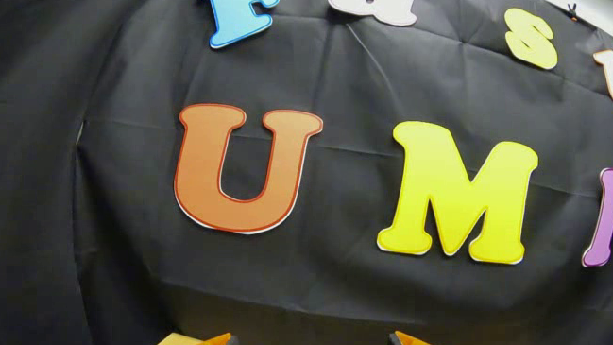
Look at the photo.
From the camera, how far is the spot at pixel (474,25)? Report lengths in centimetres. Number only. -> 60.6
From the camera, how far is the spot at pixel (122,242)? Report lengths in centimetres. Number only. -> 58.4
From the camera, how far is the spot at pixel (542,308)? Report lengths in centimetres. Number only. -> 49.9
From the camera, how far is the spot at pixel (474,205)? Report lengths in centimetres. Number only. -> 54.1
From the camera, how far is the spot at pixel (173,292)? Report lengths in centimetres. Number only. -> 57.2
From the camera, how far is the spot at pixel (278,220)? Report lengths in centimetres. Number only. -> 56.6
